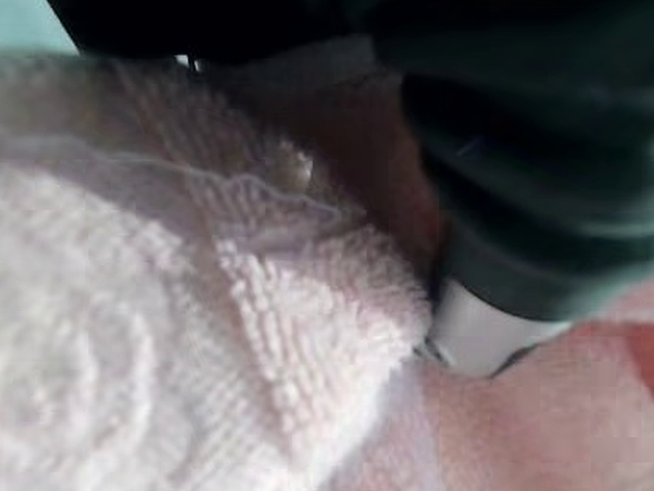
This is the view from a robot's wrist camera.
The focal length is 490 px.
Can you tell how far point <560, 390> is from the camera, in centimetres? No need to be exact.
11cm from the camera.
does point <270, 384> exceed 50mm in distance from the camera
Yes
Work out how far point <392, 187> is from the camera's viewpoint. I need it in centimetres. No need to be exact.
I'd say 9cm.
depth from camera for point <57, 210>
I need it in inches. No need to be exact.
The depth is 3in.
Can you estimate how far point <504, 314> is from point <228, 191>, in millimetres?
It's about 49mm.
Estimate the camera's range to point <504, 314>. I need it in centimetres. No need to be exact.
Point <504, 314> sits about 8cm away.
